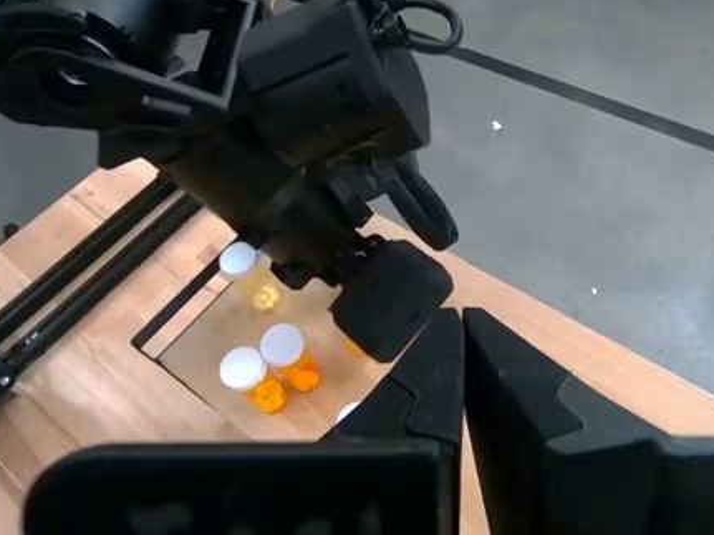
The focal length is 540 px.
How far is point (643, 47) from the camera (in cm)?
206.4
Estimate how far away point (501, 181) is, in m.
1.761
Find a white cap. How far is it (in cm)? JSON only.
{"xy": [282, 338], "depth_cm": 33.2}
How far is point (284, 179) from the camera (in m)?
0.270
